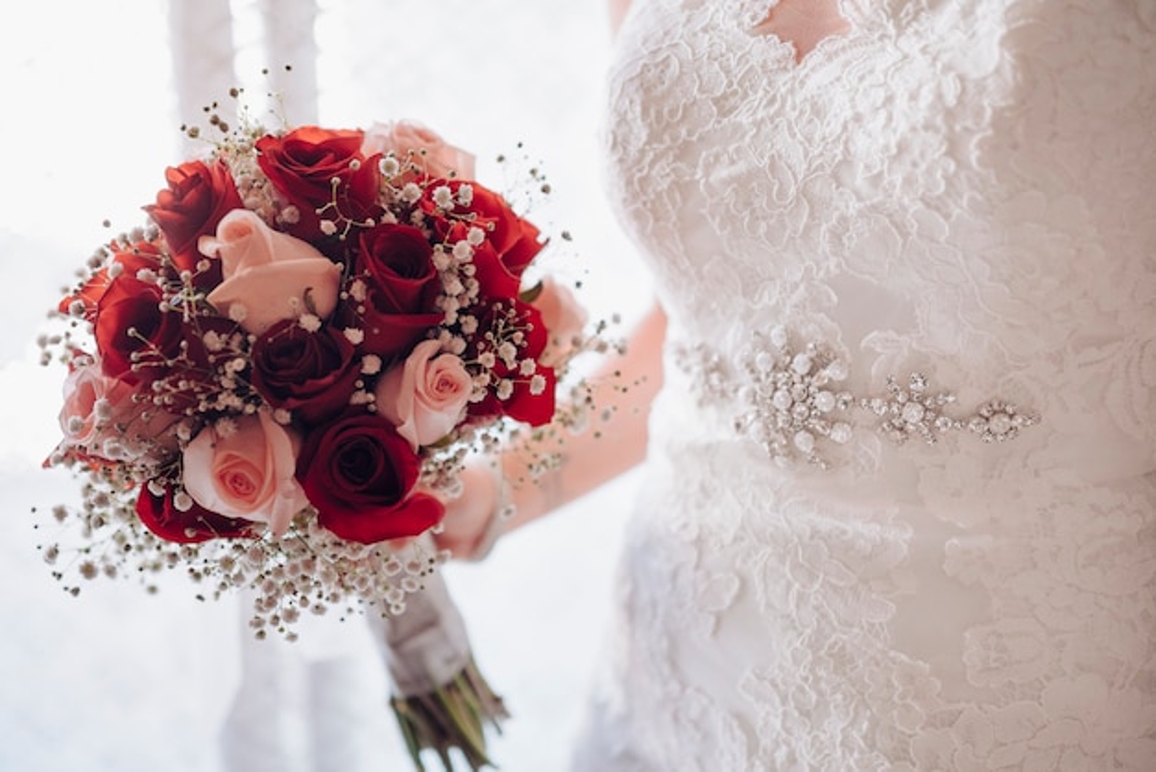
the pink rose at x=268, y=274 length estimate - 0.071 m
width of the red rose at x=364, y=481 - 0.072 m
real distance the crystal embellishment at x=828, y=409 to the red rose at x=364, y=481 - 0.257 m
